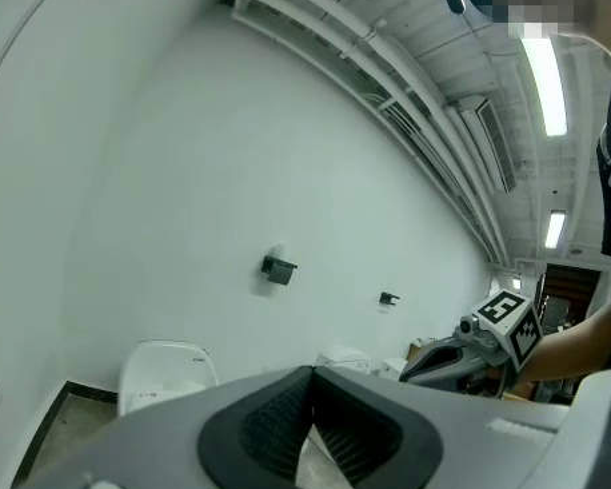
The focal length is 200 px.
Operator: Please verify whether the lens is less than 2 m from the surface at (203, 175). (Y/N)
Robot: Y
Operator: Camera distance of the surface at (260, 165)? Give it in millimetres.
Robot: The surface at (260, 165) has a depth from the camera of 1225 mm.
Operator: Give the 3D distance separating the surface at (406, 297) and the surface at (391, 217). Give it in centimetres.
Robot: The actual distance between the surface at (406, 297) and the surface at (391, 217) is close to 91.5 cm.
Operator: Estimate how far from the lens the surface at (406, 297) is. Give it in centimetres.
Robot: Looking through the camera, the surface at (406, 297) is about 203.7 cm away.
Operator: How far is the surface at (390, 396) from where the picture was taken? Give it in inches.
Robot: The estimated depth of the surface at (390, 396) from the camera is 2.2 in.
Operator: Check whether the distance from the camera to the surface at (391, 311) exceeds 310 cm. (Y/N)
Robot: N
